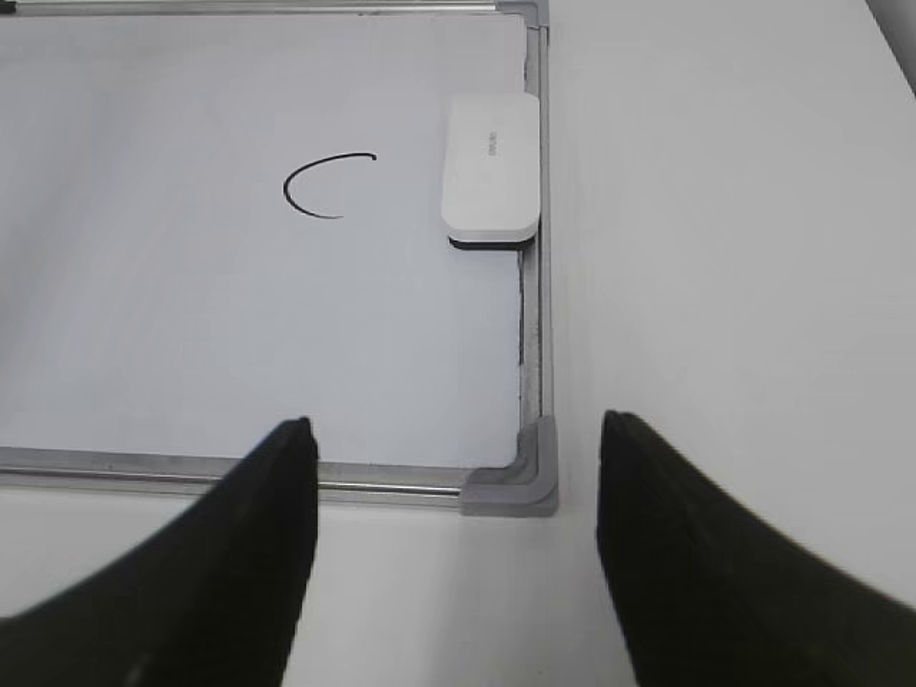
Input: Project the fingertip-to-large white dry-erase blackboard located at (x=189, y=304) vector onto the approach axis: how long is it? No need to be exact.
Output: 29 cm.
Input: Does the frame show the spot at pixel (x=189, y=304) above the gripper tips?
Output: Yes.
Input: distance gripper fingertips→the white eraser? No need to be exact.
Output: 34 cm.
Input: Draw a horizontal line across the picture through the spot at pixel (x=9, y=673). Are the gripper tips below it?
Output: No.
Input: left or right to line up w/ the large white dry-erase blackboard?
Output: Left.
